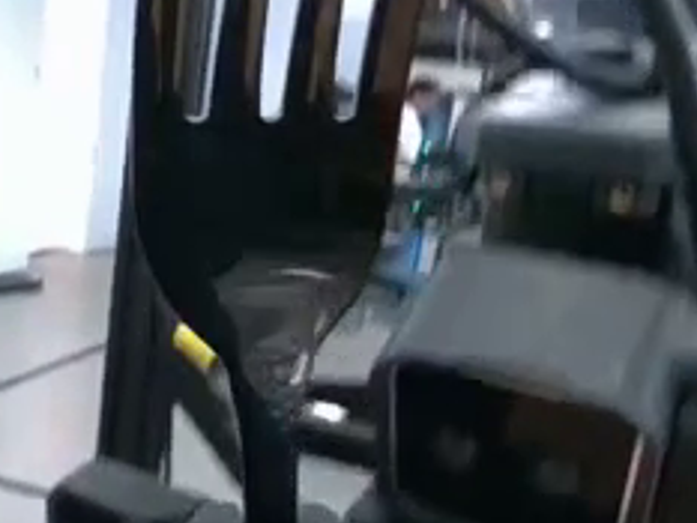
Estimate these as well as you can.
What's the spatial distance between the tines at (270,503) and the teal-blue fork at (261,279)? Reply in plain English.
Measured in 3D, the distance from the tines at (270,503) to the teal-blue fork at (261,279) is 2.5 cm.
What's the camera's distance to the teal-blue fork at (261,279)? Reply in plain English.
The depth of the teal-blue fork at (261,279) is 11.0 cm.
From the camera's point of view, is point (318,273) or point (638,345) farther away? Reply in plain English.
Ranking point (638,345) and point (318,273) by depth, the farther comes out as point (638,345).
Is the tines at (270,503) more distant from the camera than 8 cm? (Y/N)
Y.
